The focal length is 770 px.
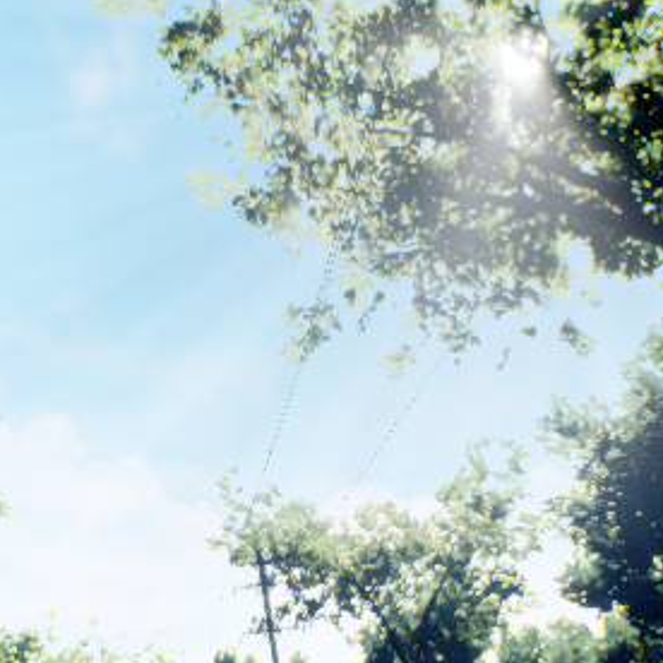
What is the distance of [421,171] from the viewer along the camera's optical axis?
11873 millimetres

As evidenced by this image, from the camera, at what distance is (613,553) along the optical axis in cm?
5326

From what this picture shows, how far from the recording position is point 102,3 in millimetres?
12245

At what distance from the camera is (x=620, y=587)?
51983 mm

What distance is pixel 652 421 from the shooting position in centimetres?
5499

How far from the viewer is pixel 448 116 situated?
11.1m

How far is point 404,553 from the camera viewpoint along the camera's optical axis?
36944 millimetres

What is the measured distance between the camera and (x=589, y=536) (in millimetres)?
53015

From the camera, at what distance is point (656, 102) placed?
1444 cm

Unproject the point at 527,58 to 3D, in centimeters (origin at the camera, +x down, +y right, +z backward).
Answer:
(-381, 281, -1210)
